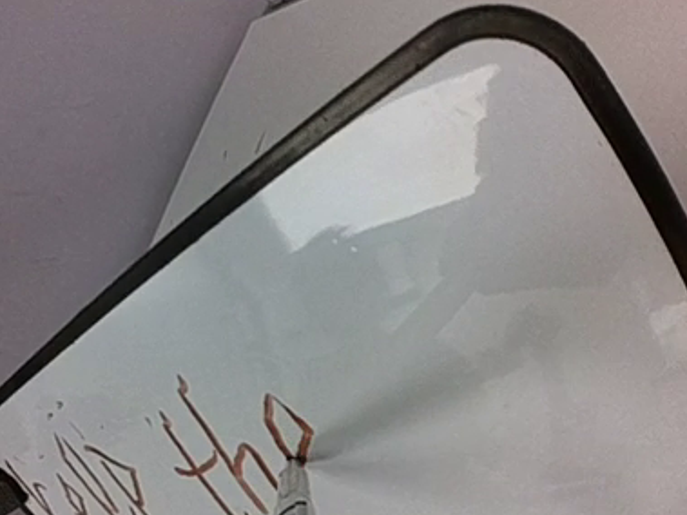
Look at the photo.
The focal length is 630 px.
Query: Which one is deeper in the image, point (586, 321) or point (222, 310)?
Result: In this photo, of point (222, 310) and point (586, 321), the more distant one is point (222, 310).
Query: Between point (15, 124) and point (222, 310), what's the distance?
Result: The distance of point (15, 124) from point (222, 310) is about 56.0 cm.
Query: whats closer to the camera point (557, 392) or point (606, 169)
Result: In this photo, of point (557, 392) and point (606, 169), the one closer to the camera is point (606, 169).
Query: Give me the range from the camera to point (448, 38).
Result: Looking through the camera, point (448, 38) is about 10.3 cm away.
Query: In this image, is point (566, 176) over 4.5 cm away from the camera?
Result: Yep
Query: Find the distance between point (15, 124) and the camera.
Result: In this image, the depth of point (15, 124) is roughly 58.7 cm.
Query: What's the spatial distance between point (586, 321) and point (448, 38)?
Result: From point (586, 321) to point (448, 38) it is 6.1 cm.
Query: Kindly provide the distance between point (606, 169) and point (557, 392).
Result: The distance of point (606, 169) from point (557, 392) is about 5.0 cm.
